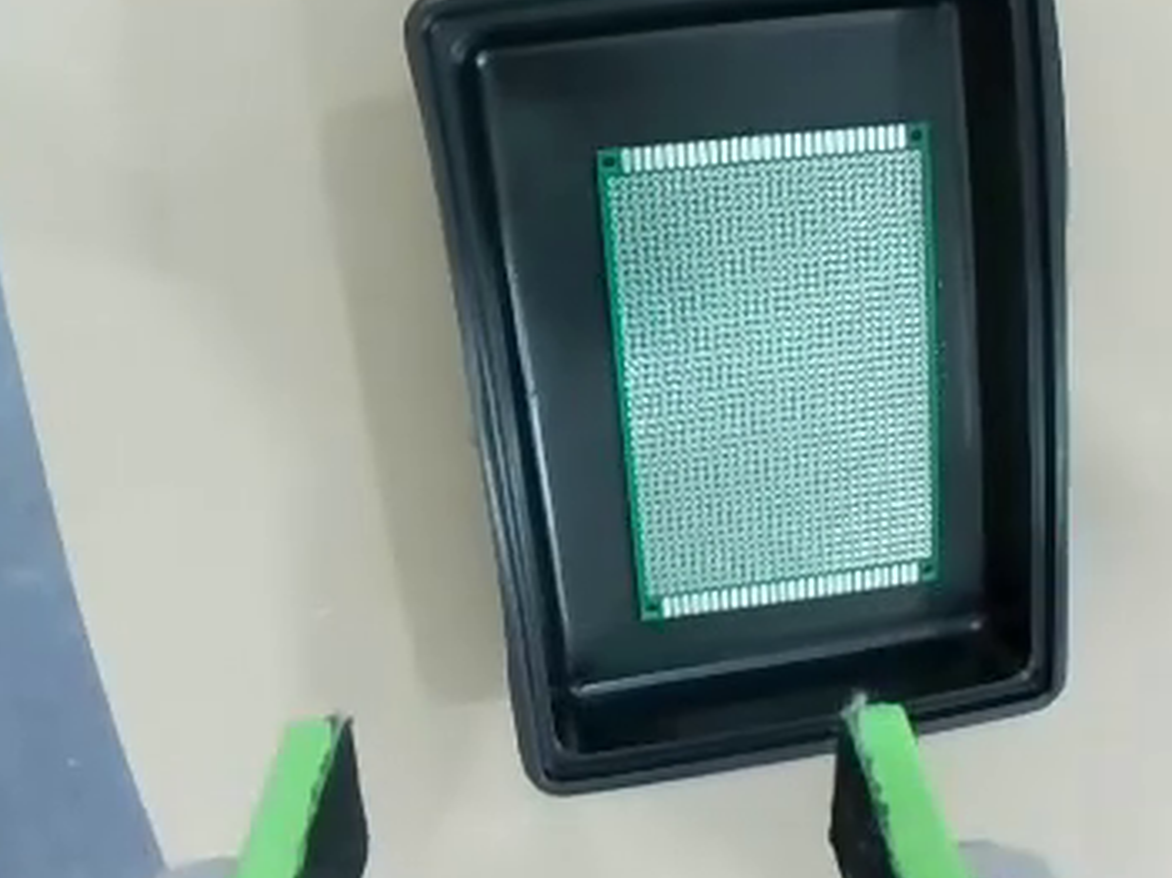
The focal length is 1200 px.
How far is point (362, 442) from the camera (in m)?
0.29
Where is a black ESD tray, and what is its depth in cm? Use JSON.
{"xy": [542, 71], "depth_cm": 26.2}
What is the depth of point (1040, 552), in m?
0.28
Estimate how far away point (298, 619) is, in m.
0.30
